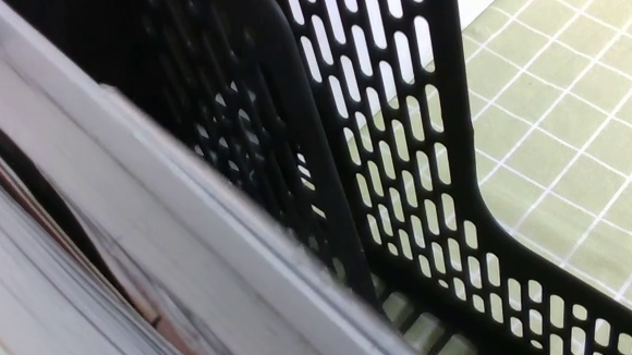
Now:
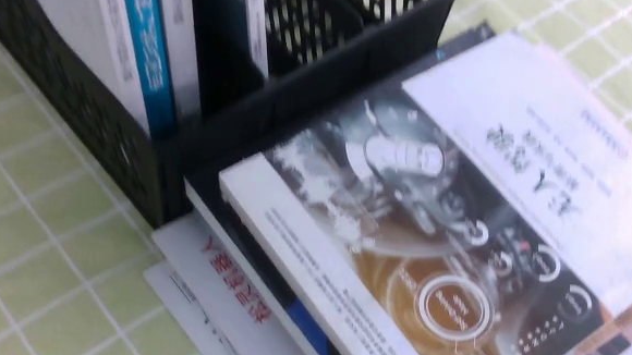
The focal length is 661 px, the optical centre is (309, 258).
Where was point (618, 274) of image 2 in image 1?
out of view
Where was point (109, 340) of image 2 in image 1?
out of view
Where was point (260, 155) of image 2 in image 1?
out of view
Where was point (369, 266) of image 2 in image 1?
out of view
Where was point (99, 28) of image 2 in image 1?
out of view
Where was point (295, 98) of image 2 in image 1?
out of view
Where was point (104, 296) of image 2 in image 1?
out of view
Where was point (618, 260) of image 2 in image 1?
out of view
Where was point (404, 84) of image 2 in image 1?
out of view
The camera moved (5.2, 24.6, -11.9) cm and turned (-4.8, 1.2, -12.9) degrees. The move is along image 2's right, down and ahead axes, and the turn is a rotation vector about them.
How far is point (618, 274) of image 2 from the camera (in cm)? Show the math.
Same point in image 1: out of view, so can't triangulate
Estimated depth ≈ 37.3 cm
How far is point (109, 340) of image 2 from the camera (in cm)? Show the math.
Same point in image 1: out of view, so can't triangulate
Estimated depth ≈ 41.2 cm
